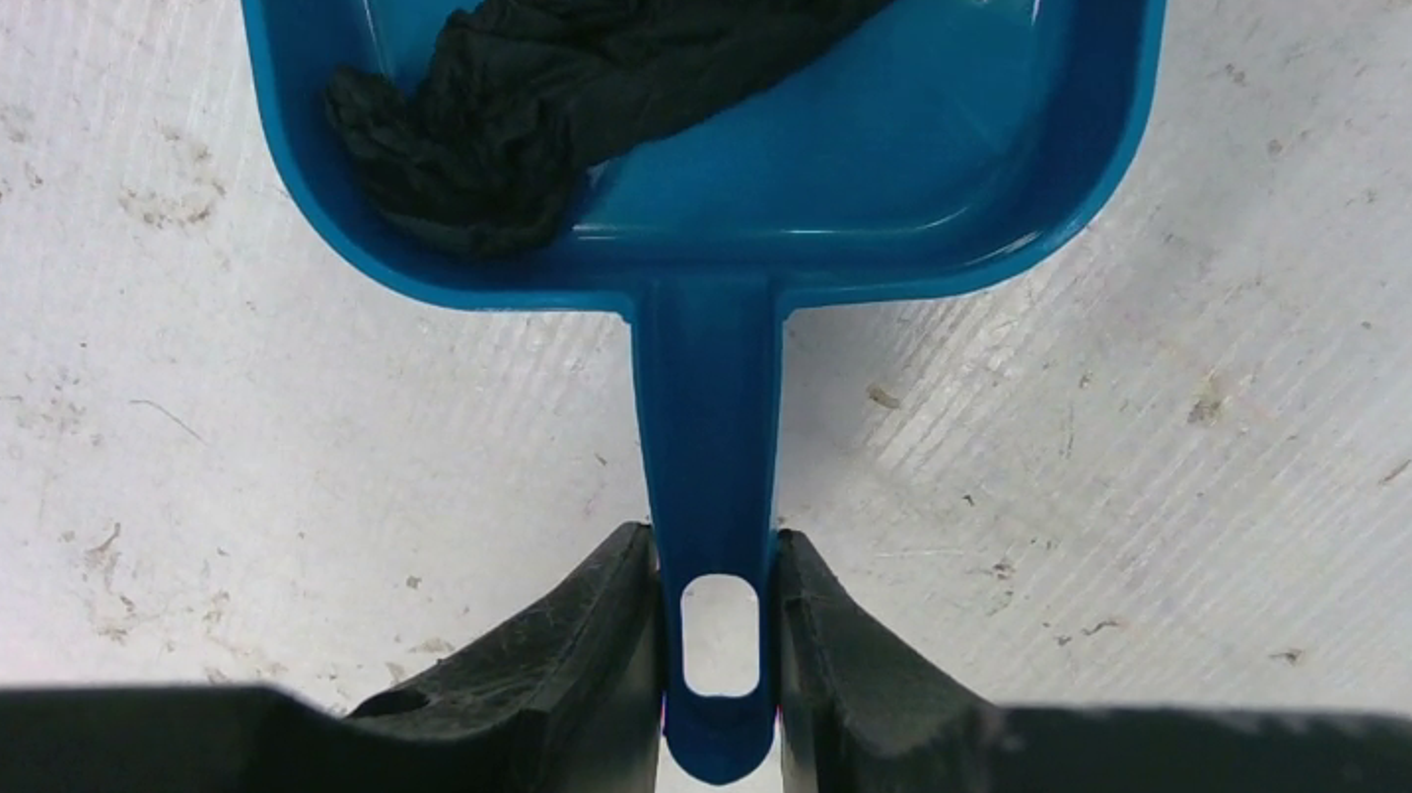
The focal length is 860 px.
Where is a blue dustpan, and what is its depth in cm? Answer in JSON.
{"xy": [894, 180], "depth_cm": 13.3}
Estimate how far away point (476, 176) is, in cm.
12.1
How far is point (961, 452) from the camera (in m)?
0.184
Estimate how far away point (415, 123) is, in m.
0.120
